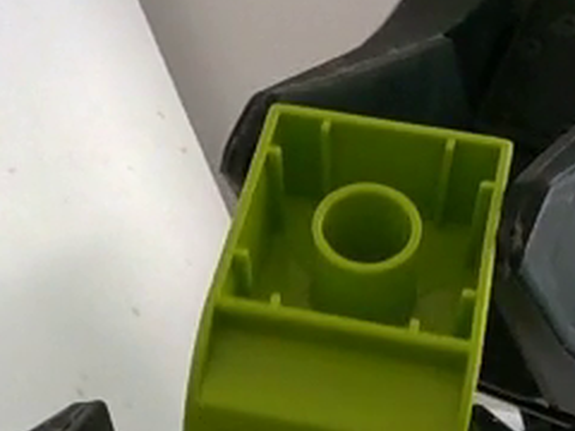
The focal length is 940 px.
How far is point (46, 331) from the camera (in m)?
0.421
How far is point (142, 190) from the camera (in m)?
0.577
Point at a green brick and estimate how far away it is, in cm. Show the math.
Position in the image: (348, 305)
Endpoints: (204, 314), (477, 365)
Apparent size = sqrt((477 - 204)**2 + (365 - 314)**2) = 278 px
Physical size ~ 3.3 cm
Depth = focal length * physical size / apparent size = 940 * 3.3 / 278 = 11.2 cm
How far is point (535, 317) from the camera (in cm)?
13.7
